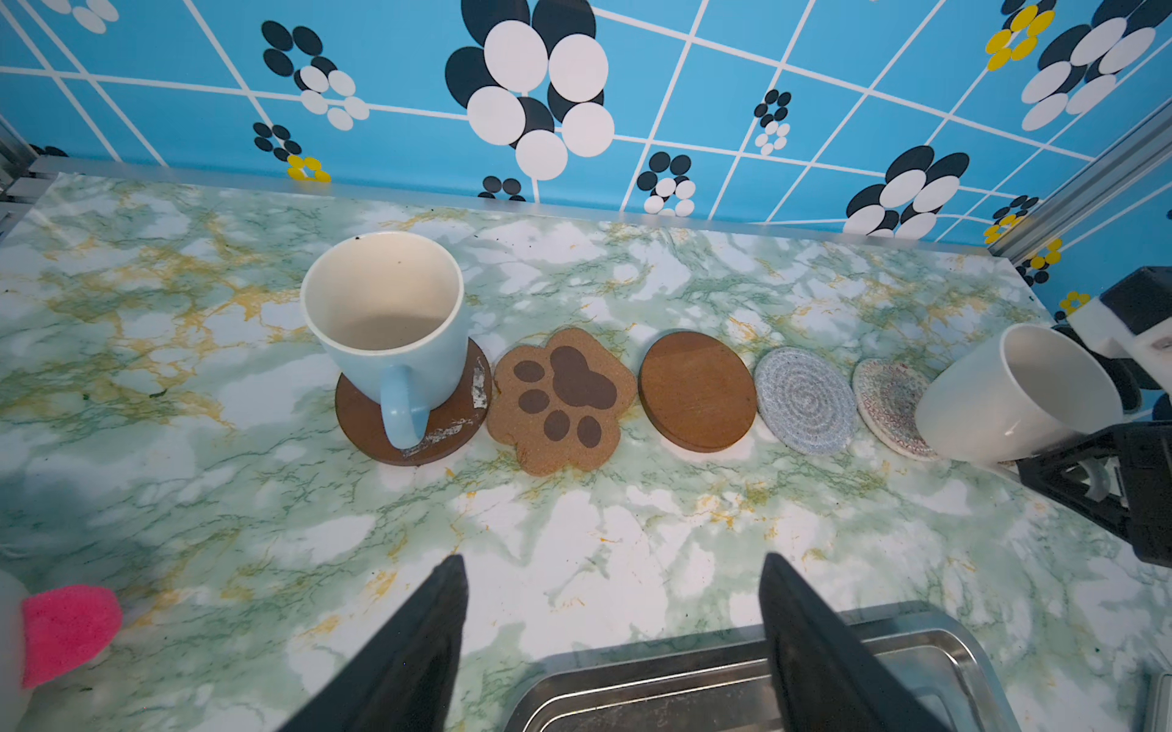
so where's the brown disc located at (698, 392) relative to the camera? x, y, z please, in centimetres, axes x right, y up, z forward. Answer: (8.4, -4.1, 37.1)
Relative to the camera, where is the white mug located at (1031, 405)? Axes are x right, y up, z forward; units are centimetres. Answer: (28.7, -4.0, 27.7)
